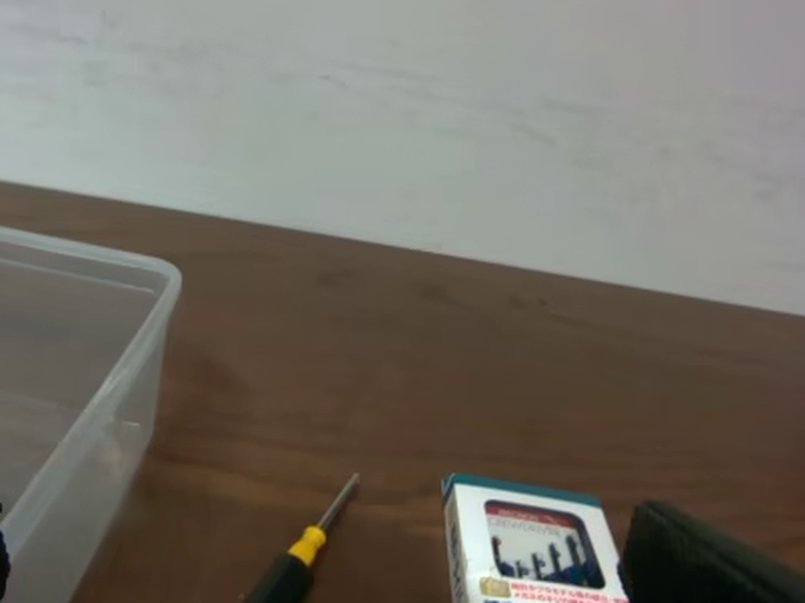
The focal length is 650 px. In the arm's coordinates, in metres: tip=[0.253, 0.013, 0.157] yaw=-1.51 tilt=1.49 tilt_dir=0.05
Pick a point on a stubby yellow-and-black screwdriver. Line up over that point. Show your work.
Stubby yellow-and-black screwdriver: at (276, 600)
Spot straight below the gripper: below the picture
Gap right in the picture ≈ 0.005 m
Gap up in the picture ≈ 0.112 m
Picture right, in the arm's axes = (cos(yaw), sin(yaw)) = (cos(-1.51), sin(-1.51)) = (0.061, -0.998)
Picture up, in the arm's axes = (-sin(yaw), cos(yaw)) = (0.998, 0.061)
Move = gap right * picture right + gap up * picture up = 0.005 * (0.061, -0.998) + 0.112 * (0.998, 0.061) = (0.112, 0.002) m
Target = tip + move = (0.253, 0.013) + (0.112, 0.002) = (0.365, 0.015) m
Distance to move = sqrt(0.112^2 + 0.002^2) = 0.112 m
Lined up before moving (within 0.02 m)? 0.112 >= 0.02, so no
